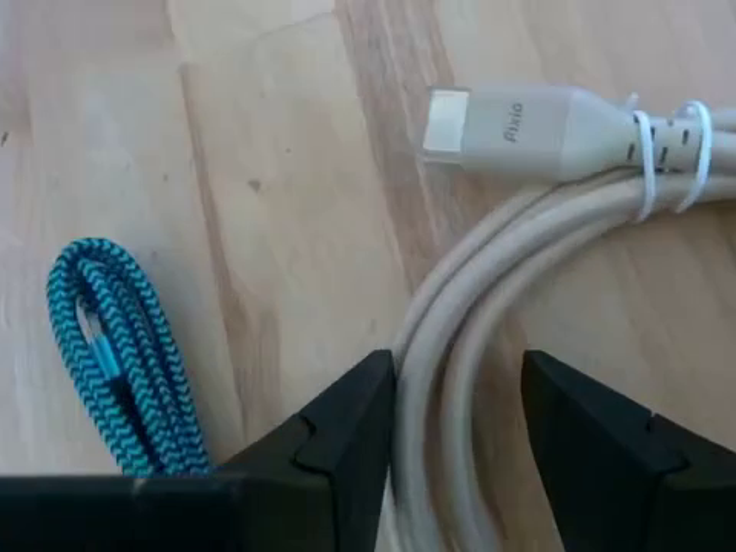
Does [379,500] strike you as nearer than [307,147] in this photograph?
Yes

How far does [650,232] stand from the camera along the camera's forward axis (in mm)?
97

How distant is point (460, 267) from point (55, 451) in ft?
0.317

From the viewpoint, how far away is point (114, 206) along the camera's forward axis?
11.6 centimetres

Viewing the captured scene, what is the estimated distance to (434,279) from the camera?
9.9 cm

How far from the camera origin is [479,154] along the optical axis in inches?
3.69

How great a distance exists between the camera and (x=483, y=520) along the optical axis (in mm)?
96

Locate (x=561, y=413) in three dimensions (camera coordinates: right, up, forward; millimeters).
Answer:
(33, -23, 81)

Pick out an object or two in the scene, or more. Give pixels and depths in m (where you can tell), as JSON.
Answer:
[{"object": "cream coil", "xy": [451, 414], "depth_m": 0.097}, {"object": "small teal braided cord", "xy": [121, 361]}]

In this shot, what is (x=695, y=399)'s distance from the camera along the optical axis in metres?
0.090

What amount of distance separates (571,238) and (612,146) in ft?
0.061

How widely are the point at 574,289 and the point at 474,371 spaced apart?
27 millimetres

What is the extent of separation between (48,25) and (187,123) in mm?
46

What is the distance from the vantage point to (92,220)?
116mm

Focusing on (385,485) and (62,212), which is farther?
(62,212)

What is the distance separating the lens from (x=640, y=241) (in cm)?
9.7

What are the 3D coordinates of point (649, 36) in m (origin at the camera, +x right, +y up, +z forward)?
(0.058, 0.050, 0.098)
